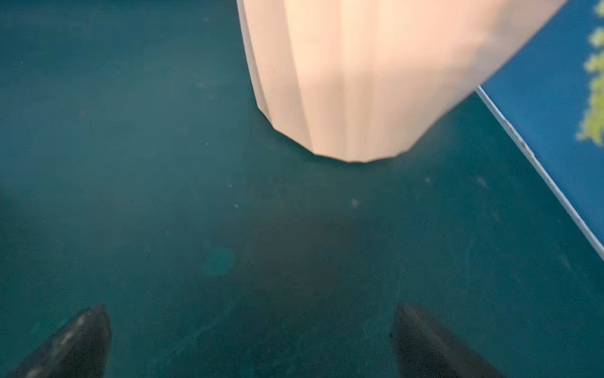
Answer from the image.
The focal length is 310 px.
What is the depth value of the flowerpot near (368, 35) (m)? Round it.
0.14 metres
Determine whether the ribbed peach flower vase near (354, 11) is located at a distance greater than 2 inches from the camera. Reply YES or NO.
YES
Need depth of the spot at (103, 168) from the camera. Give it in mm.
198 millimetres
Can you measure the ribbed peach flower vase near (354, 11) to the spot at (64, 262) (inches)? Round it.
8 inches
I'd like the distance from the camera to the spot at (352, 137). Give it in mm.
208 millimetres
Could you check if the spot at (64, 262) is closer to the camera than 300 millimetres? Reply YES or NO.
YES
